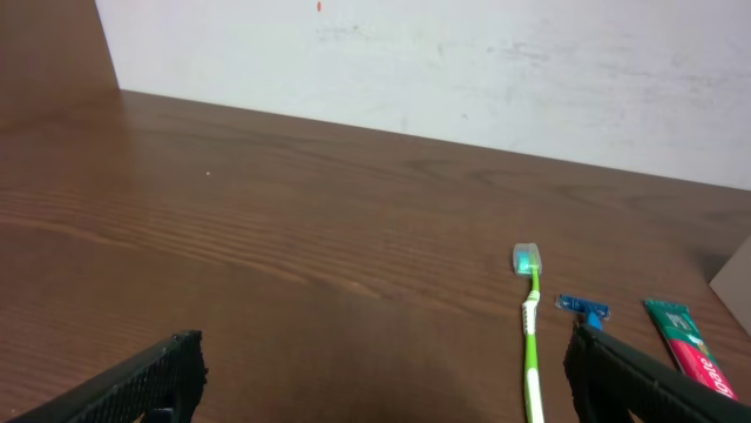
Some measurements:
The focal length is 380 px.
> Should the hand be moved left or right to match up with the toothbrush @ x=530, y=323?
right
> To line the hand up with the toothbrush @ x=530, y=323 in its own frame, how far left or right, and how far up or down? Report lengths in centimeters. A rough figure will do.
right 12 centimeters and down 14 centimeters
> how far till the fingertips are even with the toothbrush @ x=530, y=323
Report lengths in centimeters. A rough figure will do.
16 centimeters
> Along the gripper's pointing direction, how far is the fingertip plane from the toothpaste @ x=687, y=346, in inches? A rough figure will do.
6 inches
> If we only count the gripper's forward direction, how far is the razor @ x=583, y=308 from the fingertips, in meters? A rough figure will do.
0.18 meters
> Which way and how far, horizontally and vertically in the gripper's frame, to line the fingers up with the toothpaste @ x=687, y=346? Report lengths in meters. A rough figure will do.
right 0.23 meters and down 0.14 meters
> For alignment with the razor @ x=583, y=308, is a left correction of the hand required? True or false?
false
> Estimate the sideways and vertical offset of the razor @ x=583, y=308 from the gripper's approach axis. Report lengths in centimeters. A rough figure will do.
right 18 centimeters and down 14 centimeters
